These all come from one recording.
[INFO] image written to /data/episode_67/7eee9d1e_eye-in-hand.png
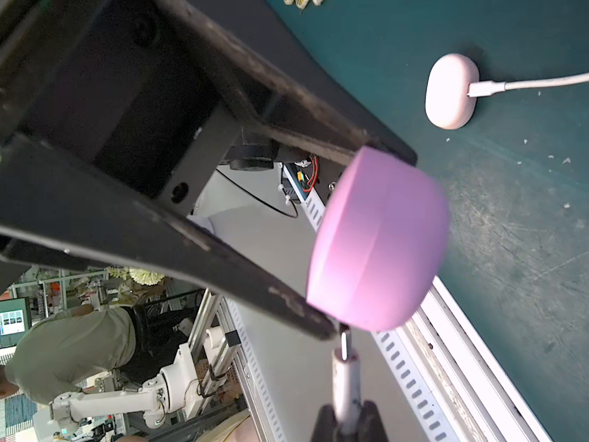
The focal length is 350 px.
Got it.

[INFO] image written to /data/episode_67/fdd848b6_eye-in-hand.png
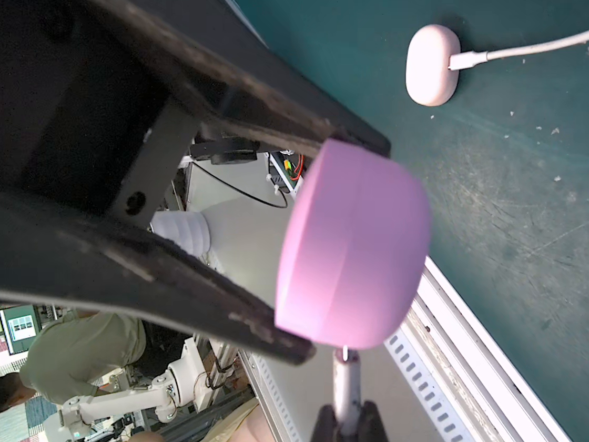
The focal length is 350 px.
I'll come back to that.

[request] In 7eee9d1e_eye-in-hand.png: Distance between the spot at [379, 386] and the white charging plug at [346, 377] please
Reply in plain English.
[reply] Straight-line distance, the spot at [379, 386] to the white charging plug at [346, 377]: 38.7 cm.
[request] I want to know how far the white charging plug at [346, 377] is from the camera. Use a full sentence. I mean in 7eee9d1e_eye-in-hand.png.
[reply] The camera sees the white charging plug at [346, 377] at a depth of 8.6 cm.
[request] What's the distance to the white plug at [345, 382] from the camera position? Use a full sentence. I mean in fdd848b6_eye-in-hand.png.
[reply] The white plug at [345, 382] lies at roughly 8.7 cm from the camera.
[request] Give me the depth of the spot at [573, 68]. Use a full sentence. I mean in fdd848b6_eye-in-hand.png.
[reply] The range from the camera to the spot at [573, 68] is 21.5 cm.
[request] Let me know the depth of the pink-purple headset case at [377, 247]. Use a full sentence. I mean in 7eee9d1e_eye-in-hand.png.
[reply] The pink-purple headset case at [377, 247] is at a depth of 7.0 cm.
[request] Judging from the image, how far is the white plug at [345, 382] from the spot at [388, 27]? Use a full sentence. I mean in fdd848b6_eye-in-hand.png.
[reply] The distance from the white plug at [345, 382] to the spot at [388, 27] is 34.0 cm.
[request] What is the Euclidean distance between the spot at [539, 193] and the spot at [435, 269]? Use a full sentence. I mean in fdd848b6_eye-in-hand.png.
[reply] The spot at [539, 193] and the spot at [435, 269] are 12.1 cm apart.
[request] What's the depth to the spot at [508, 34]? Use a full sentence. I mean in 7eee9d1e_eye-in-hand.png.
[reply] Along the camera's viewing axis, the spot at [508, 34] is 27.0 cm out.
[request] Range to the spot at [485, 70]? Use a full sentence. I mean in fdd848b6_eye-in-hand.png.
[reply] The spot at [485, 70] appears at a camera distance of 26.5 cm.
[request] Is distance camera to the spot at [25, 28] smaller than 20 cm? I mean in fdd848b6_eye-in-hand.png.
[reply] yes
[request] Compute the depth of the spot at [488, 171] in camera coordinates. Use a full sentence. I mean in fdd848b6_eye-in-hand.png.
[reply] The camera sees the spot at [488, 171] at a depth of 27.4 cm.
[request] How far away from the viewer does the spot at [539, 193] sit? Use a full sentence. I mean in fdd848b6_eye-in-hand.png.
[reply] The spot at [539, 193] has a depth from the camera of 24.3 cm.
